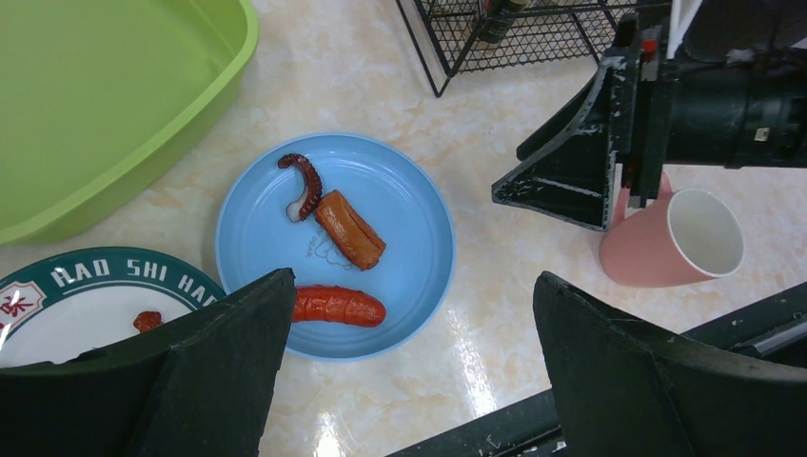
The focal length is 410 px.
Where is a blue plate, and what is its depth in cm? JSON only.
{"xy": [265, 243], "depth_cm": 34.7}
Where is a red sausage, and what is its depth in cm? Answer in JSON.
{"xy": [328, 304], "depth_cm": 32.3}
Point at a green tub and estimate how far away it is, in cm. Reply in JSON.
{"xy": [122, 70], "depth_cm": 36.4}
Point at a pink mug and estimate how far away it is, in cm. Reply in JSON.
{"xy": [654, 252], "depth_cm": 35.8}
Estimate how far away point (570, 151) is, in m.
0.24
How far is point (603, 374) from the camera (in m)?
0.09
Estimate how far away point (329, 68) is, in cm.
42.4
